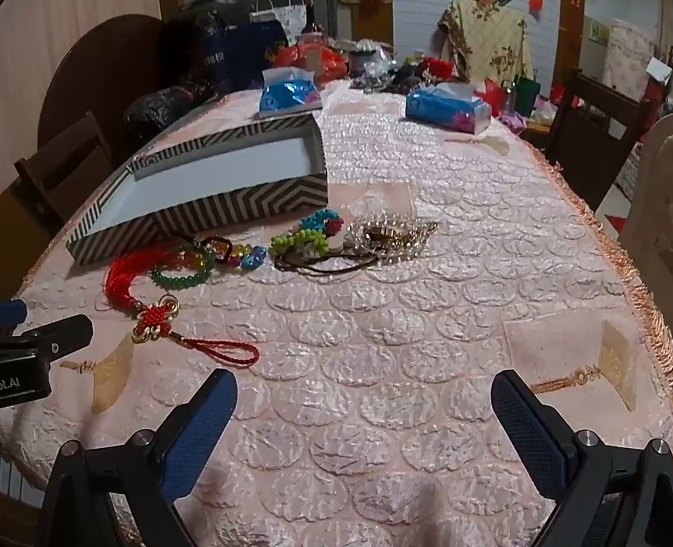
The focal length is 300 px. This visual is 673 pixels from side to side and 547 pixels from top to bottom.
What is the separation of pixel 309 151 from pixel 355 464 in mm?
378

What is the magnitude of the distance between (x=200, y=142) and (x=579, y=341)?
54.1cm

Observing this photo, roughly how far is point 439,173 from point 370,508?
1.106 feet

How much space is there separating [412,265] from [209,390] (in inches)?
7.05

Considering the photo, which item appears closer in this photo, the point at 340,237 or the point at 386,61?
the point at 340,237

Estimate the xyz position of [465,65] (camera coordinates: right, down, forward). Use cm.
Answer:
(113.6, -193.3, 213.5)

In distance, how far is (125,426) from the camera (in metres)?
0.15

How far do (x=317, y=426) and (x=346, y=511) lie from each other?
5.0cm

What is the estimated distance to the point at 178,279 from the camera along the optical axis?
24.5 centimetres

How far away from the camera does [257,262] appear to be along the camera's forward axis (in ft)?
0.81

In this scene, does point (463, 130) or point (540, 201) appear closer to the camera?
point (540, 201)

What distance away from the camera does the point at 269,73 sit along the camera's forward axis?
1.784 ft

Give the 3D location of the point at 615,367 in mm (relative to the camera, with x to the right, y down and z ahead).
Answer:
(198, 65, 141)

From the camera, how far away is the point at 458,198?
29.4cm

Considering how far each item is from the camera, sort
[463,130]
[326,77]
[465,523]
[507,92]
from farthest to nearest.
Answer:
[507,92], [326,77], [463,130], [465,523]

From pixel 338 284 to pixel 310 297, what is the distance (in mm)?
23

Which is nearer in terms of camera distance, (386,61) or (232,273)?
(232,273)

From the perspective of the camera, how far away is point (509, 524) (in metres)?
0.09

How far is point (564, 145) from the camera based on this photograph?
0.72 m

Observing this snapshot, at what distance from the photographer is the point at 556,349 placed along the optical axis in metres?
0.16

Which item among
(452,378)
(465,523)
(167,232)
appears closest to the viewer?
(465,523)

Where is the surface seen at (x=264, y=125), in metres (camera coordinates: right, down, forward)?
(-0.116, -0.231, 0.428)

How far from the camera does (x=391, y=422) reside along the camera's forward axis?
14.8 cm
